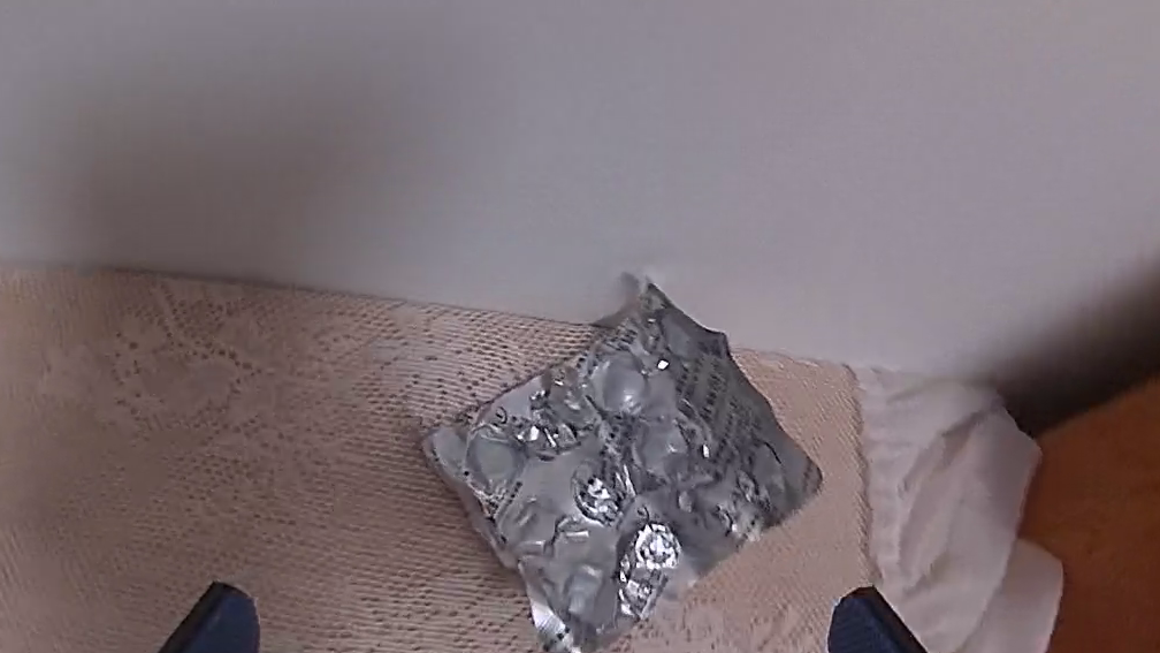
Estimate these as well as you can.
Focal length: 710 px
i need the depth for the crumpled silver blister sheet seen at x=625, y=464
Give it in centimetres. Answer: about 19.0 centimetres
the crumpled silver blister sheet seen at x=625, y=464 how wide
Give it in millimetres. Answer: about 76 millimetres
